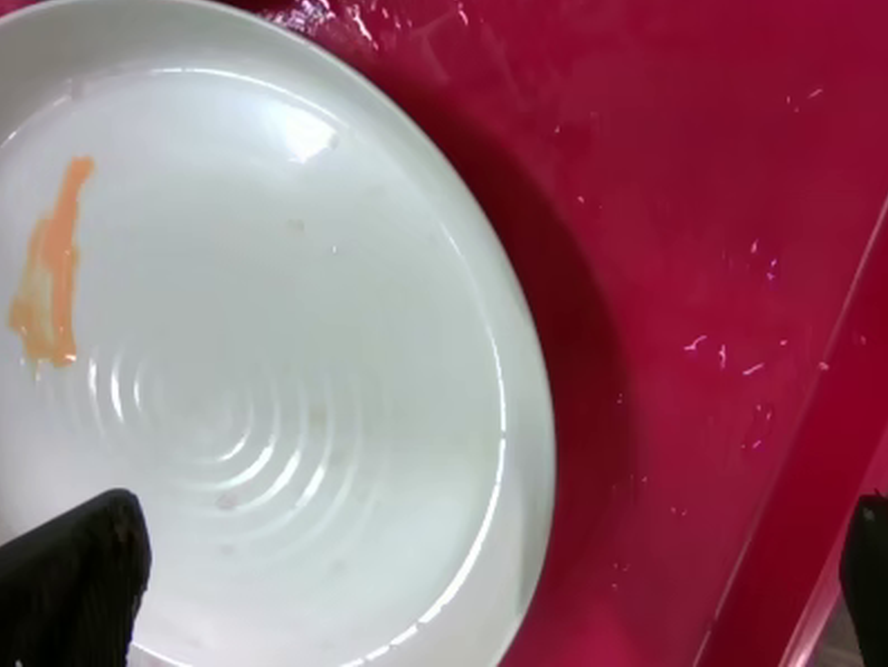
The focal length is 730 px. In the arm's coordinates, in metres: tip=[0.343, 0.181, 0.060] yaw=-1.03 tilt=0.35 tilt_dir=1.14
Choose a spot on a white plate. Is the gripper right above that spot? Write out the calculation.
White plate: pixel (300, 390)
Going straight down, the gripper lands at: (550, 392)
Gap right in the image ≈ -0.060 m
Gap up in the image ≈ -0.006 m
Image right, in the arm's axes = (cos(yaw), sin(yaw)) = (cos(-1.03), sin(-1.03)) = (0.515, -0.857)
Image up, in the arm's axes = (-sin(yaw), cos(yaw)) = (0.857, 0.515)
Move = gap right * image right + gap up * image up = -0.060 * (0.515, -0.857) + (-0.006) * (0.857, 0.515) = (-0.036, 0.048) m
Target = tip + move = (0.343, 0.181) + (-0.036, 0.048) = (0.307, 0.229) m
Distance to move = sqrt((-0.036)^2 + 0.048^2) = 0.060 m
Lined up (within 0.02 m)? 0.060 >= 0.02, so no
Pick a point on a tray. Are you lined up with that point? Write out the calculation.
Tray: pixel (728, 61)
Going straight down, the gripper lands at: (550, 392)
Gap right in the image ≈ 0.033 m
Gap up in the image ≈ 0.067 m
Image right, in the arm's axes = (cos(yaw), sin(yaw)) = (cos(-1.03), sin(-1.03)) = (0.515, -0.857)
Image up, in the arm's axes = (-sin(yaw), cos(yaw)) = (0.857, 0.515)
Move = gap right * image right + gap up * image up = 0.033 * (0.515, -0.857) + 0.067 * (0.857, 0.515) = (0.074, 0.006) m
Target = tip + move = (0.343, 0.181) + (0.074, 0.006) = (0.417, 0.187) m
Distance to move = sqrt(0.074^2 + 0.006^2) = 0.074 m
Lined up (within 0.02 m)? 0.074 >= 0.02, so no
